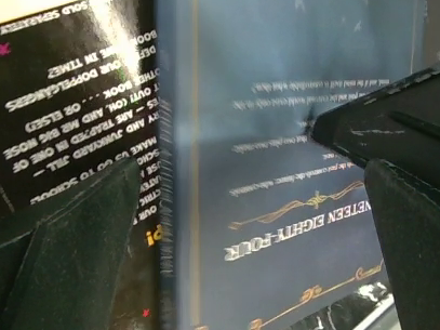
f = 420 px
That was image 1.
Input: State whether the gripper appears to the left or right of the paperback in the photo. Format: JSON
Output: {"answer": "right"}
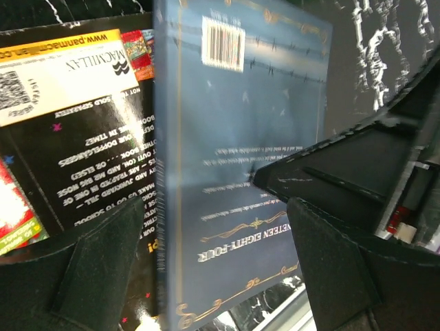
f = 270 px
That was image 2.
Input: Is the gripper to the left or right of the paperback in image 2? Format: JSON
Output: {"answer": "right"}
